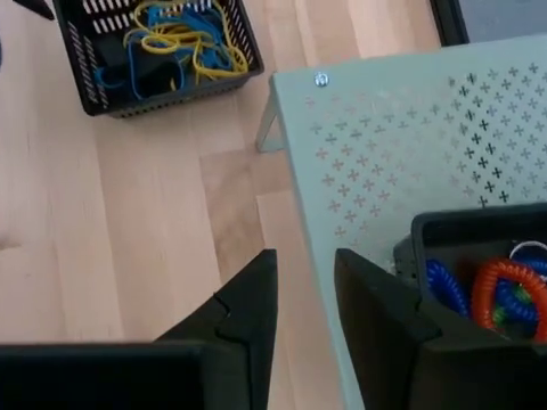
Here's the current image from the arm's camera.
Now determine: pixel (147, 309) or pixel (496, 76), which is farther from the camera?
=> pixel (147, 309)
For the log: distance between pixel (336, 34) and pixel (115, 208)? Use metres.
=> about 0.290 metres
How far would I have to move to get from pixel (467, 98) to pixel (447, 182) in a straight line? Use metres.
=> about 0.059 metres
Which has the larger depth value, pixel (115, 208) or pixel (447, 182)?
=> pixel (115, 208)
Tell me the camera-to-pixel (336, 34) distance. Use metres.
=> about 0.397 metres
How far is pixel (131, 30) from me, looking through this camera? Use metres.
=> about 0.348 metres
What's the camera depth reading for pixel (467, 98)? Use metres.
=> about 0.237 metres
